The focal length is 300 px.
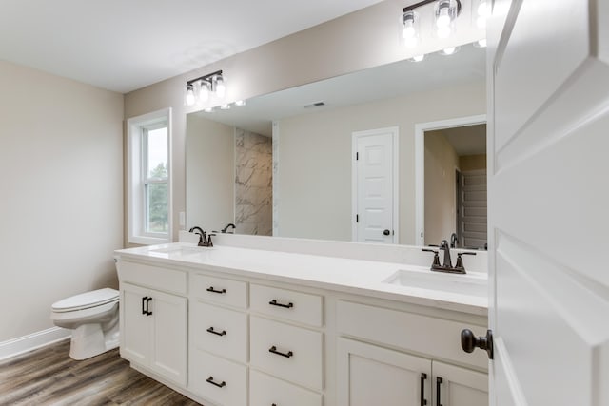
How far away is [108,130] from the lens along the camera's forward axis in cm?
303

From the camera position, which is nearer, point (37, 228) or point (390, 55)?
point (390, 55)

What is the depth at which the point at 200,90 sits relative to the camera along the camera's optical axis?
97.0 inches

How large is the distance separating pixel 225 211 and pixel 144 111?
4.75 feet

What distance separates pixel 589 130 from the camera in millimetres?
232

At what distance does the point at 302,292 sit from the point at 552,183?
117 cm

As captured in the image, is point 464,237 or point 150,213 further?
point 150,213

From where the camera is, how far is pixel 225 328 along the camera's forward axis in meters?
1.62

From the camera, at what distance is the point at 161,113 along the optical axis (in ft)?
9.15

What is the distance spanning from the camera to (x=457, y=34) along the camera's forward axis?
152cm

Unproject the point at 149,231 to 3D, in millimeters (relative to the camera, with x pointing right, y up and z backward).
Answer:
(-1587, -293, -3064)

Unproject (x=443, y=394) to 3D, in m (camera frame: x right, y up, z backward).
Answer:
(0.50, -0.69, -1.07)

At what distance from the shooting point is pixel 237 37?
210 cm

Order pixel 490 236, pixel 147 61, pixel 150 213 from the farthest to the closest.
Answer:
1. pixel 150 213
2. pixel 147 61
3. pixel 490 236

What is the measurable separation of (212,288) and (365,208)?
1002 mm

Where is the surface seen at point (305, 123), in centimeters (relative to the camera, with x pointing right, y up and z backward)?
(1, 55, -205)

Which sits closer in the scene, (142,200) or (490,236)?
(490,236)

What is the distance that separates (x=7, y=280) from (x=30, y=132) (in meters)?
1.23

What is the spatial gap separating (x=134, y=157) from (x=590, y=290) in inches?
137

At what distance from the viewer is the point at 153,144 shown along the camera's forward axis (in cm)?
304

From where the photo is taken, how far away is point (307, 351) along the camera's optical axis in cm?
135

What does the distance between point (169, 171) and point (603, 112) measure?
2.92 metres

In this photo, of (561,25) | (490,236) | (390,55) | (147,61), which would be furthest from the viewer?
(147,61)
